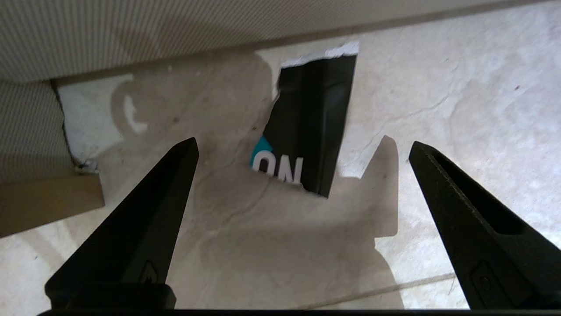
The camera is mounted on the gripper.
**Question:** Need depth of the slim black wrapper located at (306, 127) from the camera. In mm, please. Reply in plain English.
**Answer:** I'd estimate 126 millimeters.

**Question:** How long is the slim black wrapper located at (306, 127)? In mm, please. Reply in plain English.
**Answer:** 53 millimeters or so.

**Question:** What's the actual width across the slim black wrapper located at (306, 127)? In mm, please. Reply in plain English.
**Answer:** Roughly 33 millimeters.

